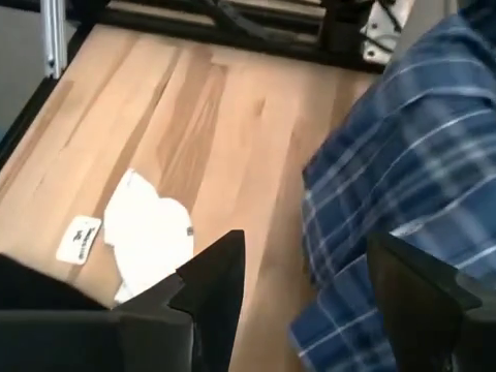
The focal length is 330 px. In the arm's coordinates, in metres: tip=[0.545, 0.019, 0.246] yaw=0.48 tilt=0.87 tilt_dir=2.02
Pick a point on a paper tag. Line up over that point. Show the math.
Paper tag: pixel (80, 234)
Going straight down, the gripper lands at: (275, 328)
Gap right in the picture ≈ -0.207 m
Gap up in the picture ≈ 0.091 m
Picture right, in the arm's axes = (cos(yaw), sin(yaw)) = (cos(0.48), sin(0.48)) = (0.887, 0.462)
Picture up, in the arm's axes = (-sin(yaw), cos(yaw)) = (-0.462, 0.887)
Move = gap right × picture right + gap up × picture up = -0.207 × (0.887, 0.462) + 0.091 × (-0.462, 0.887) = (-0.226, -0.015) m
Goal = tip + move = (0.545, 0.019) + (-0.226, -0.015) = (0.319, 0.004) m
Length of the move = √((-0.226)² + (-0.015)²) = 0.226 m
Lined up before moving (within 0.02 m)? 0.226 ≥ 0.02, so no
